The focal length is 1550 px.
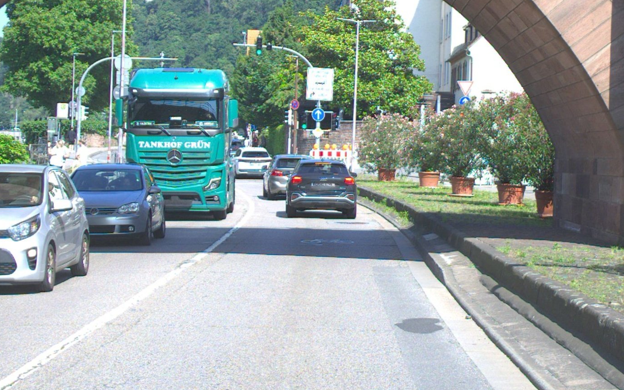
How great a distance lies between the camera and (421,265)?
75.4 feet

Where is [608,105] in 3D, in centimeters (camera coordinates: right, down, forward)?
(410, -123, 2134)

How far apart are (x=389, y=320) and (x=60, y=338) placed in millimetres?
3597

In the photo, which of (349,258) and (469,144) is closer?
(349,258)

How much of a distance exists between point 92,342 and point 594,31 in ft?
33.0

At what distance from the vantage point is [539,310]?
14.8 metres

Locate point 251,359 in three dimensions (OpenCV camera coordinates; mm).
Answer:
(-471, 1269, 12066)

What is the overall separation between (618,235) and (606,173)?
1.54 meters

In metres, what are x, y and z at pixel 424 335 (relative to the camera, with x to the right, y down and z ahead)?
(1.02, 1.27, 14.01)

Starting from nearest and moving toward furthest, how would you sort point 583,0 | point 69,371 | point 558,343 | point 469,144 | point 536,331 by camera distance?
point 69,371
point 558,343
point 536,331
point 583,0
point 469,144

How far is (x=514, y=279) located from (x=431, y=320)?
94.1 inches

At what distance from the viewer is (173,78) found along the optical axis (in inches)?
1484

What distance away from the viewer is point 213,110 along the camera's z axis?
39.4m

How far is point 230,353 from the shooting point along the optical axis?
12.3m

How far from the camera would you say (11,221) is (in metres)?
17.7

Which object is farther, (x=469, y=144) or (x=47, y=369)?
(x=469, y=144)

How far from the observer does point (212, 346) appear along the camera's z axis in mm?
12785

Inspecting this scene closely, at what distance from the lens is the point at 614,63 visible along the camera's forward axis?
20576 millimetres

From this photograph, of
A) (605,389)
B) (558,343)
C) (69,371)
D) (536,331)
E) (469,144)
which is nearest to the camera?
(605,389)

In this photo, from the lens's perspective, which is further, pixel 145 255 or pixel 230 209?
pixel 230 209

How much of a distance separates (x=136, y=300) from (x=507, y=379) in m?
6.48

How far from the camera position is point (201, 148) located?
37.3m

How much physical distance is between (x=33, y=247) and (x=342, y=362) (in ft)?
21.9
